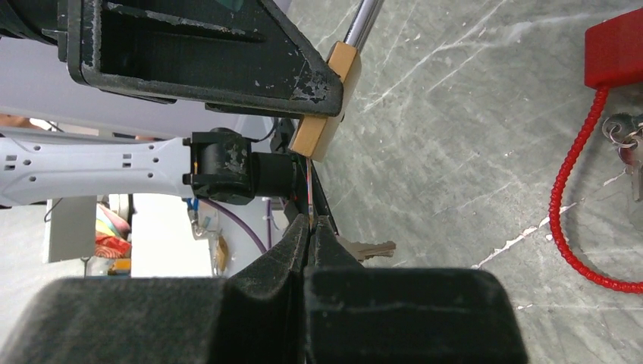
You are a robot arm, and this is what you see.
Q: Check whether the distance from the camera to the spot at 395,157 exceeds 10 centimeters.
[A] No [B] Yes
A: [B]
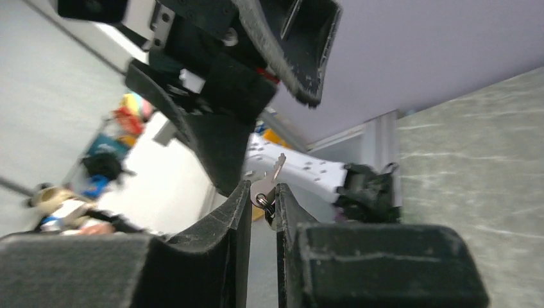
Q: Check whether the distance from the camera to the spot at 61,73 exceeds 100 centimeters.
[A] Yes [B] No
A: [A]
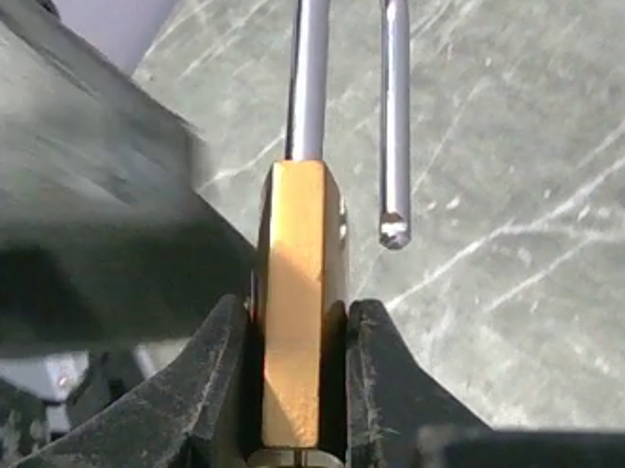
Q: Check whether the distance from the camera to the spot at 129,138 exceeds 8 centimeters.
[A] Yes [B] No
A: [A]
